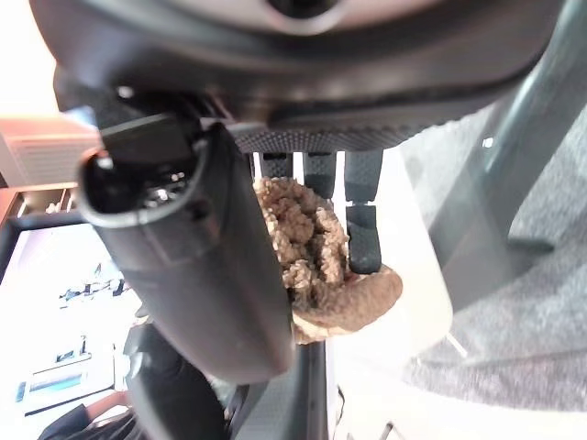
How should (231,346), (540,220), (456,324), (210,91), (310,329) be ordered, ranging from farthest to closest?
1. (456,324)
2. (540,220)
3. (310,329)
4. (231,346)
5. (210,91)

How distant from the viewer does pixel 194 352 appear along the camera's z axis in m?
0.074

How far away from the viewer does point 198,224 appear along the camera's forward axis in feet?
0.164

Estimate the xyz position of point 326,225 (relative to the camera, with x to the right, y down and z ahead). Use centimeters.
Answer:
(1.5, -0.2, 12.4)

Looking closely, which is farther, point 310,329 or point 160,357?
point 160,357

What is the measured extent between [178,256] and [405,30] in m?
0.052

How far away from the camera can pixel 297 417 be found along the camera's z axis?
0.164 metres

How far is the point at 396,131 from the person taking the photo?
0.235 ft

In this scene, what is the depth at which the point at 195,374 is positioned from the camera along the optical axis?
176 mm

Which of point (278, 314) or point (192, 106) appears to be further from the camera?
point (278, 314)

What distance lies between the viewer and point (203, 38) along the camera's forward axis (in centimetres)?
4.0

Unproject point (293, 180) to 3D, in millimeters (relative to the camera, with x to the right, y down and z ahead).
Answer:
(0, -24, 133)

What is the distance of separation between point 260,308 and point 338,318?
0.042 m

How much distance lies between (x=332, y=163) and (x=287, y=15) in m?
0.096

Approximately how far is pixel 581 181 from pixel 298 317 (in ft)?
0.712

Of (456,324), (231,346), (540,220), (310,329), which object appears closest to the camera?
(231,346)

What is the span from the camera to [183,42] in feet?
0.131

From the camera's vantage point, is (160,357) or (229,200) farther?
(160,357)

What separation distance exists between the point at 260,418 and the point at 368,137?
0.174 m

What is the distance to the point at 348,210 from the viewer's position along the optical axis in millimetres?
136

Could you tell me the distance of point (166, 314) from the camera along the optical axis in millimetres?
62

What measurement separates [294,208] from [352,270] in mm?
36

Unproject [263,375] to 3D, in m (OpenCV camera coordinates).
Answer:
(-0.009, 0.046, 0.087)
